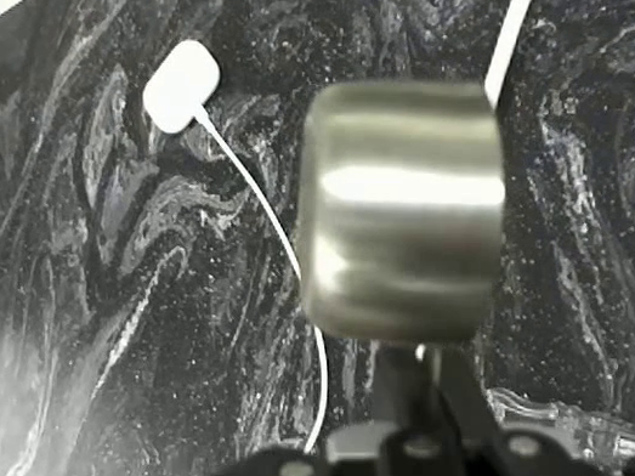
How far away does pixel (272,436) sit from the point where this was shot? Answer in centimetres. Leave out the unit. 52.5
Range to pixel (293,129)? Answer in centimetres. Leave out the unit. 56.3
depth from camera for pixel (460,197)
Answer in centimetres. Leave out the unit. 13.4
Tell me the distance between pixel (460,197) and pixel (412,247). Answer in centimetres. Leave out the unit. 1.0
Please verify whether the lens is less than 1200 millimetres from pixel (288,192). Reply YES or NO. YES
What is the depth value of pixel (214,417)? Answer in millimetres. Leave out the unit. 554
